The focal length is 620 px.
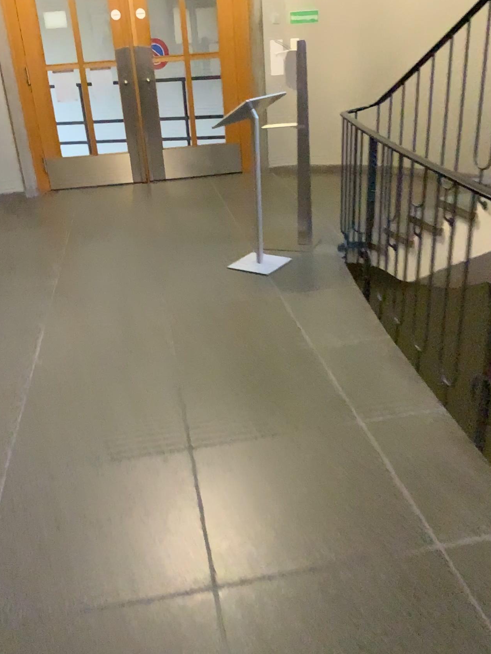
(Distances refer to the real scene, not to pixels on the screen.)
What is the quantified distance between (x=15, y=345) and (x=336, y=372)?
5.54 ft

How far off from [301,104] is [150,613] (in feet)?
10.8

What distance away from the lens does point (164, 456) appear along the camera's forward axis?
2.37m

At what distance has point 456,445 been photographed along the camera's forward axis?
233cm

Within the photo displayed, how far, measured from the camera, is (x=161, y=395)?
2765mm

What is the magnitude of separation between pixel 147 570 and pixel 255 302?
1985mm

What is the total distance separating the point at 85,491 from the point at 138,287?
192cm

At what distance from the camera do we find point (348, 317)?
3.37m

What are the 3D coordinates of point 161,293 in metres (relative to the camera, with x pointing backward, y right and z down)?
(-3.82, -0.51, -0.21)

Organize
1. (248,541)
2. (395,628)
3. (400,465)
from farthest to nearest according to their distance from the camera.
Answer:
1. (400,465)
2. (248,541)
3. (395,628)

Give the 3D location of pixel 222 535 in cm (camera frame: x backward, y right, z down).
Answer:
(-199, -7, 66)

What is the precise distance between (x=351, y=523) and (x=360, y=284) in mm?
1942

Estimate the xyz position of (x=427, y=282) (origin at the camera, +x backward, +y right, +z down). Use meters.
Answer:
(-2.71, 0.79, -0.20)

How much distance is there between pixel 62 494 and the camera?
2200 mm

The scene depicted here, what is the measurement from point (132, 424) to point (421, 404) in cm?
119

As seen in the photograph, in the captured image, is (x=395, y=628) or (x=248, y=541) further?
(x=248, y=541)

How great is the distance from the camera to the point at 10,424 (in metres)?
2.63

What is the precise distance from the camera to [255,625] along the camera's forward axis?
5.51ft

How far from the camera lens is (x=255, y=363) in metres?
2.98

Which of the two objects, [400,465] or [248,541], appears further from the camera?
[400,465]

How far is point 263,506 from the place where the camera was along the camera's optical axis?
2.10 m

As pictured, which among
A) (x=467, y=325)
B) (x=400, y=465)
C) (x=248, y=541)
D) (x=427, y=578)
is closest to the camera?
(x=427, y=578)
